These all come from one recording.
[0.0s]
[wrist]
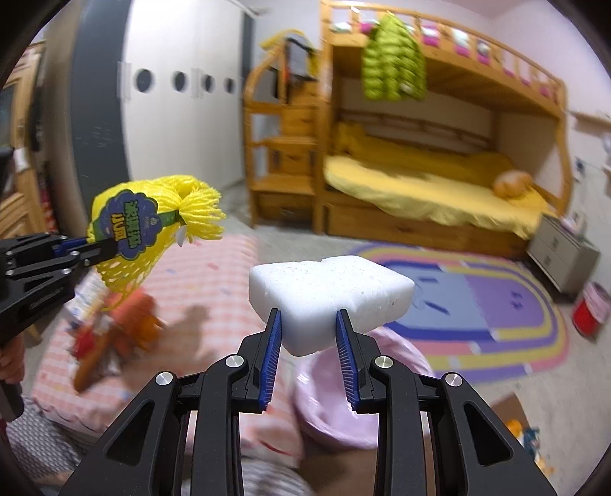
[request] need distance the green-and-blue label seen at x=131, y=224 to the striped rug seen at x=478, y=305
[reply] 125.6 centimetres
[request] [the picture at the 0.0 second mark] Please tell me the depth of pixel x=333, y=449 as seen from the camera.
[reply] 32.7 centimetres
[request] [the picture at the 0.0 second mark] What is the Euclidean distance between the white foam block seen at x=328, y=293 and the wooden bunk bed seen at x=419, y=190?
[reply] 132.5 centimetres
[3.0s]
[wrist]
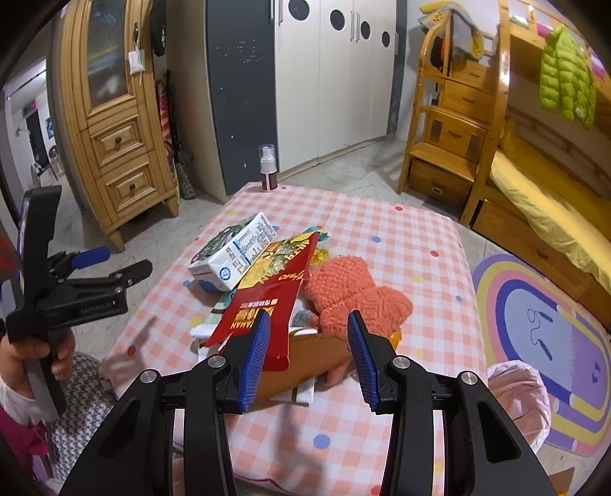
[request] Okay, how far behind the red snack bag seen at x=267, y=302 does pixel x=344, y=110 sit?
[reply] 127.6 centimetres
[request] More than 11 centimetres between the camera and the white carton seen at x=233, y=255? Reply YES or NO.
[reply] YES
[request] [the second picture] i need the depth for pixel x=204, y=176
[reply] 119.3 centimetres
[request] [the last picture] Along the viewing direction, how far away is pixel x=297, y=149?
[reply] 136.8 centimetres
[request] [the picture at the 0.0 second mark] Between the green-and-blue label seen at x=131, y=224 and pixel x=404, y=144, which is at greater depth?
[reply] Pixel x=404, y=144
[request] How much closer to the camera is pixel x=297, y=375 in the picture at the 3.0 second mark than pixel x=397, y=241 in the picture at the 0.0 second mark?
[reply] 119.7 centimetres
